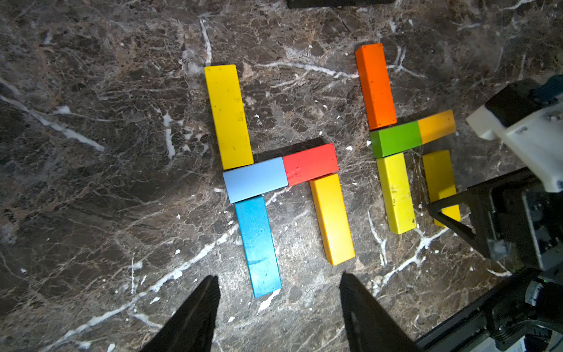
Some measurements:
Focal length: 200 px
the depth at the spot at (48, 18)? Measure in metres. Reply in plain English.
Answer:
The range from the camera to the spot at (48, 18) is 0.163 metres.
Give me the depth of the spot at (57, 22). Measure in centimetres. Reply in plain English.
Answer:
The spot at (57, 22) sits 16.4 centimetres from the camera.
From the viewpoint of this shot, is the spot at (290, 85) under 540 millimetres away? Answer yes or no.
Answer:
yes
